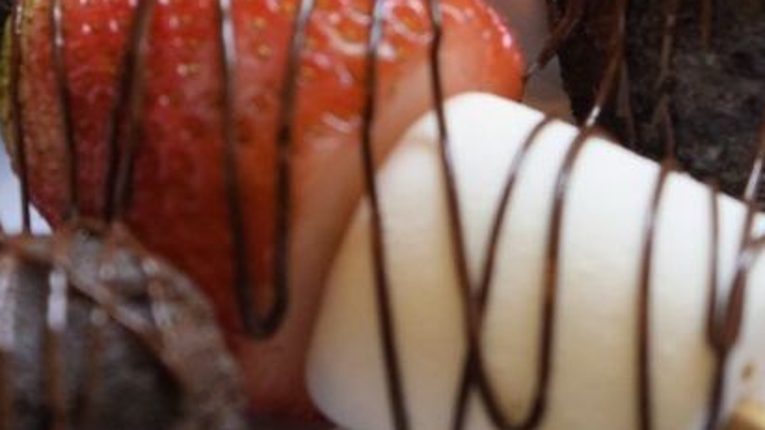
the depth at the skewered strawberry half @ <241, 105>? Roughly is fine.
212 mm.
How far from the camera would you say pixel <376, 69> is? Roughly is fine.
213 mm.
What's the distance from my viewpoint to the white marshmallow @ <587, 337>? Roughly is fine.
207 mm.
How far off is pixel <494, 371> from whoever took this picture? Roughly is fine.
208 mm.
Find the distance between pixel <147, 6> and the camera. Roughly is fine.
216 mm.
